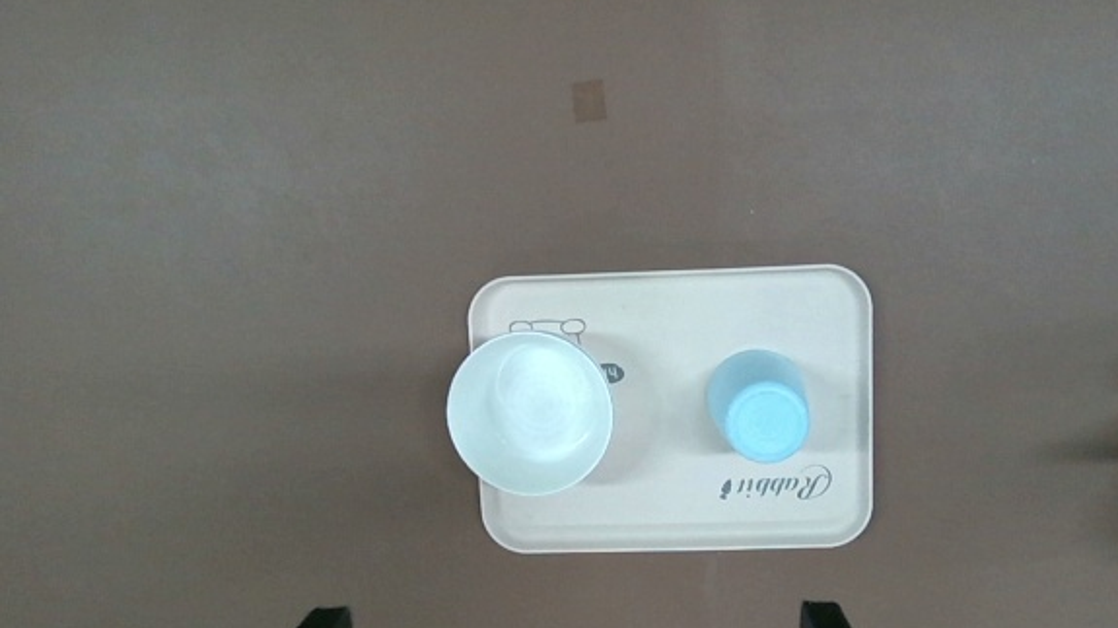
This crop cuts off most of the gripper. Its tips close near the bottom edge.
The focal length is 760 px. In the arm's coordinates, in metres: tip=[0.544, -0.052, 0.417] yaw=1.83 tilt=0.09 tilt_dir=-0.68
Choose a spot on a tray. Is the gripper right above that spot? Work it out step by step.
Tray: at (662, 314)
Spot straight below the gripper: (655, 336)
Offset right in the image ≈ 0.006 m
Offset up in the image ≈ 0.017 m
Image right, in the arm's axes = (cos(yaw), sin(yaw)) = (cos(1.83), sin(1.83)) = (-0.256, 0.967)
Image up, in the arm's axes = (-sin(yaw), cos(yaw)) = (-0.967, -0.256)
Move = offset right · image right + offset up · image up = 0.006 · (-0.256, 0.967) + 0.017 · (-0.967, -0.256) = (-0.018, 0.001) m
New position = tip + move = (0.544, -0.052) + (-0.018, 0.001) = (0.526, -0.051) m
Distance to move = √((-0.018)² + 0.001²) = 0.018 m
Lined up (within 0.02 m)? 0.018 < 0.02, so yes
